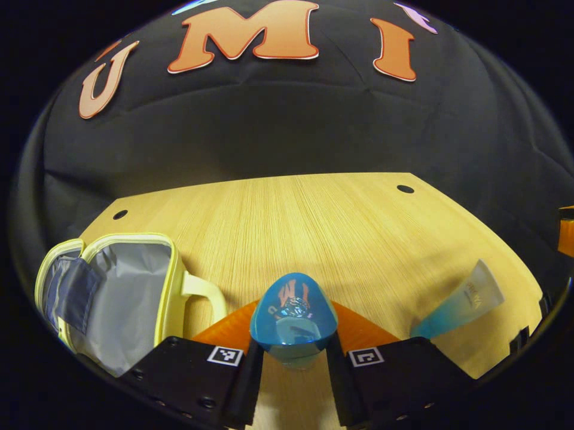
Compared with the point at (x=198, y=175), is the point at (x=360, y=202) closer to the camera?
Yep.
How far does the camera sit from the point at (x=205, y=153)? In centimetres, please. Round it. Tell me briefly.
Depth: 48 cm.
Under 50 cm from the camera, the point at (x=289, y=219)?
Yep.
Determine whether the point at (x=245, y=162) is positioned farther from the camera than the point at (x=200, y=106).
Yep.
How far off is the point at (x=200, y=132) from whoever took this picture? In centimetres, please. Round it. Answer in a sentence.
Its depth is about 43 cm.
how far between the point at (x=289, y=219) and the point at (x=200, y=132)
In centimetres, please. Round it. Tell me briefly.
Approximately 36 cm.
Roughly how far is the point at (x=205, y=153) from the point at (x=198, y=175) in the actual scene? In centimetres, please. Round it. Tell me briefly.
approx 9 cm
